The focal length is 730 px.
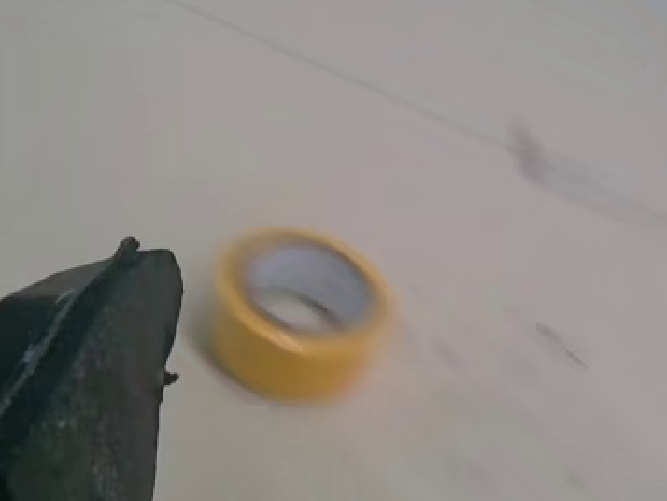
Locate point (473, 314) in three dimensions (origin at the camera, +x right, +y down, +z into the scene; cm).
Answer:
(5.0, 2.3, 26.0)

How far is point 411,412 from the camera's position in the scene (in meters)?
0.21

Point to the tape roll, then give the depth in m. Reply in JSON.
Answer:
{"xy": [298, 309], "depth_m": 0.225}

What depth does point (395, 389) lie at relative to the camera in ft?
0.71

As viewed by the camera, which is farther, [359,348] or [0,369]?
[359,348]

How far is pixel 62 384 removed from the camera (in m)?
0.06

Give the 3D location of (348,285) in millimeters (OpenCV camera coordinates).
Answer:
(5, 10, 224)

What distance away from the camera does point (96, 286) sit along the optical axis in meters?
0.08

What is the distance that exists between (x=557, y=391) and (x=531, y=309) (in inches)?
1.65

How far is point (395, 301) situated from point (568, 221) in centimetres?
12.6

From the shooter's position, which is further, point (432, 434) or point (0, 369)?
point (432, 434)

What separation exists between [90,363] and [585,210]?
0.32 m

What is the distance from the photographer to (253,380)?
197 millimetres

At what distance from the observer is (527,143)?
38.8 cm

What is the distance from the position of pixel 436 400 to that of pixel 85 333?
0.539 feet

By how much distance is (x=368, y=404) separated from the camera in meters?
0.21

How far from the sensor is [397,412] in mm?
210
